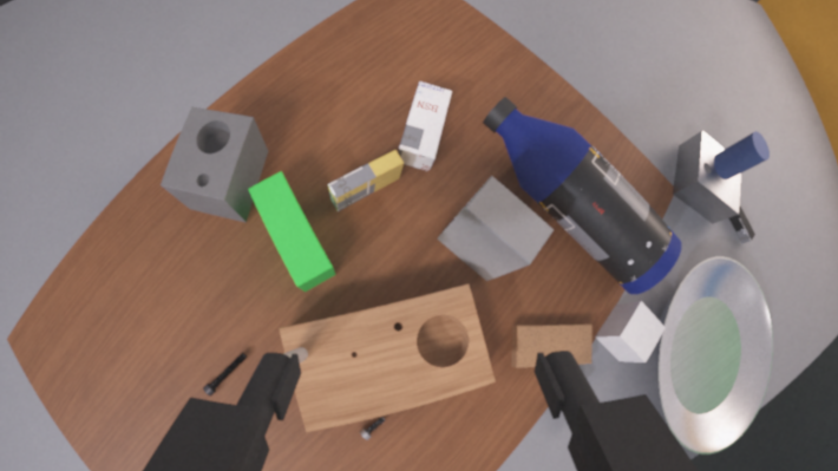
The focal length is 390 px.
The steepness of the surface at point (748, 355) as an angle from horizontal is 29 deg.
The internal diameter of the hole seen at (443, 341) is 36mm.
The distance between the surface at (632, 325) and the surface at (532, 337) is 85mm.
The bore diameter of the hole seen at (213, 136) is 27mm.
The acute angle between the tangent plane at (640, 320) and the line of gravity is 90 deg.
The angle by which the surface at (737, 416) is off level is 32 deg.
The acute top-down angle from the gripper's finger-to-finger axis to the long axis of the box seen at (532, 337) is 3 deg.
